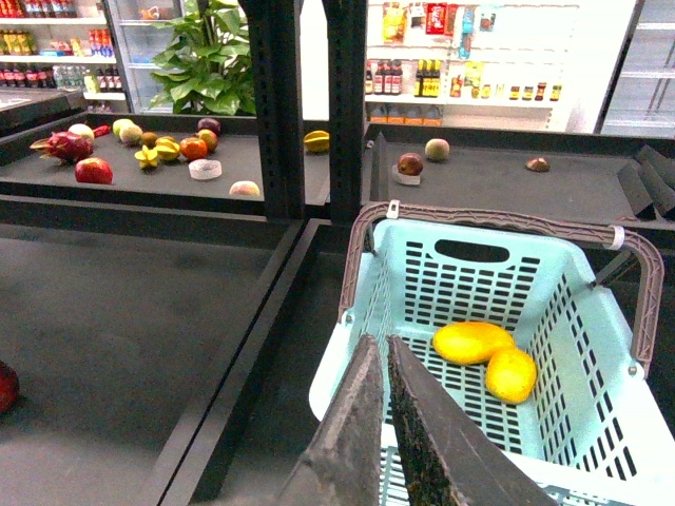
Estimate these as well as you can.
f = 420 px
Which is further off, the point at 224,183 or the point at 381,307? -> The point at 224,183
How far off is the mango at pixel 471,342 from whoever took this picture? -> Roughly 61.2cm
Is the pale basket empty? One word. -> No
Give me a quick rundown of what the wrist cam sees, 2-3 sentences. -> A pale plastic basket with a folding handle sits on a dark surface, holding two yellow fruits, with dark gripper parts in front of it. Behind it are dark counters with assorted fruit scattered on them. Further back there's a leafy green plant and lit shelves stocked with bottles and packaged goods.
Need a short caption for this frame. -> Gripper over a basket of yellow fruit in a store
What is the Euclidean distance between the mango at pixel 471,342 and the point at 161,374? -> Roughly 46.1cm
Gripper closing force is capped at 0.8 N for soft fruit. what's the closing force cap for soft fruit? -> 0.8 N
